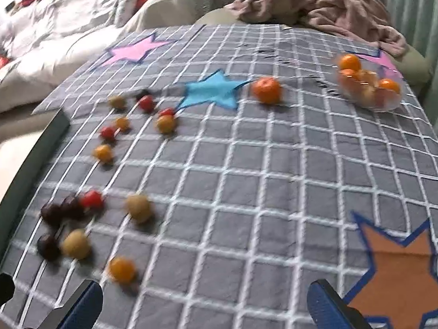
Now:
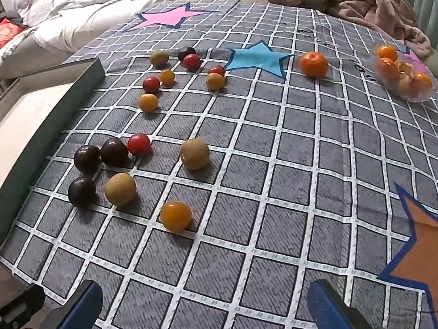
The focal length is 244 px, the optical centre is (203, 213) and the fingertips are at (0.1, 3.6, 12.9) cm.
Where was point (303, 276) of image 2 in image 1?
[240, 322]
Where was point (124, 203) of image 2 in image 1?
[82, 257]
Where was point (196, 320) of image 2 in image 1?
out of view
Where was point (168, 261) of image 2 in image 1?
[119, 309]
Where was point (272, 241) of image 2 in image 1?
[210, 289]
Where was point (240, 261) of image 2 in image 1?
[180, 308]
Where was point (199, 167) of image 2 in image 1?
[143, 220]
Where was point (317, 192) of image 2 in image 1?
[258, 235]
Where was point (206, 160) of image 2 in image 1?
[149, 213]
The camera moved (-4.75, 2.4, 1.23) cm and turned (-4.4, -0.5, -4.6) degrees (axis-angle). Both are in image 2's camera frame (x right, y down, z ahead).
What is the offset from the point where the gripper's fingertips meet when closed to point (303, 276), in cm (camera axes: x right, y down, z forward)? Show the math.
Match in image 1: (240, 322)
Lens distortion: too large to triangulate
Estimated depth ≈ 15.7 cm
Right of the camera ≈ 7.0 cm
Down from the camera ≈ 4.5 cm
From the fingertips = (right, down, depth) − fingertips = (7.0, 4.5, 15.7) − (0.1, 3.6, 12.9) = (6.9, 0.9, 2.8) cm
Would closing now pinch that exact spot? no
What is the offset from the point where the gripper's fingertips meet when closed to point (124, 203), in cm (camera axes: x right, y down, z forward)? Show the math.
Match in image 1: (82, 257)
Lens distortion: too large to triangulate
Estimated depth ≈ 18.9 cm
Right of the camera ≈ -6.4 cm
Down from the camera ≈ -0.7 cm
From the fingertips = (right, down, depth) − fingertips = (-6.4, -0.7, 18.9) − (0.1, 3.6, 12.9) = (-6.5, -4.3, 6.0) cm
Would closing now pinch that exact spot? no
